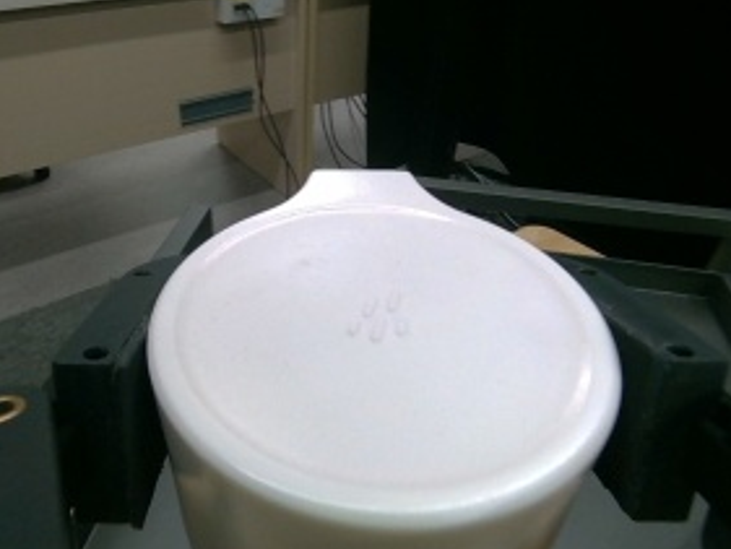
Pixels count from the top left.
Prompt: closest to cam between the point at (x=560, y=352) and the point at (x=534, y=162)? Format: JSON
Response: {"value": "point at (x=560, y=352)"}

Prompt: Of the two, the point at (x=230, y=48) and the point at (x=131, y=422), which is closest to the camera? Format: JSON
Response: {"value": "point at (x=131, y=422)"}

Prompt: Need to know if the point at (x=144, y=422) is further from the camera than the point at (x=71, y=251). Format: JSON
Response: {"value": false}

